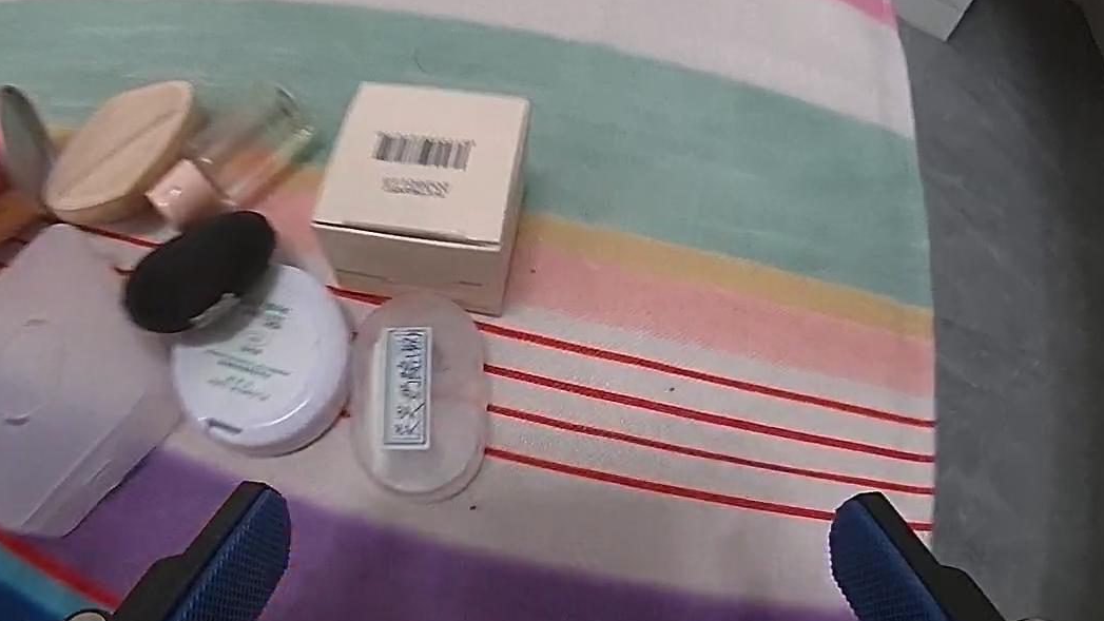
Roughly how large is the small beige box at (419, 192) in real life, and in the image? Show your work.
Real span ≈ 5.8 cm
Opposite edges: (402, 288), (438, 89)
Span in the image = √((438 - 402)² + (288 - 89)²) = 202 px
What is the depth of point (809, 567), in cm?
17.6
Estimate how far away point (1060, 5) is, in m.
1.151
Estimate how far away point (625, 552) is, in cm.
17.5
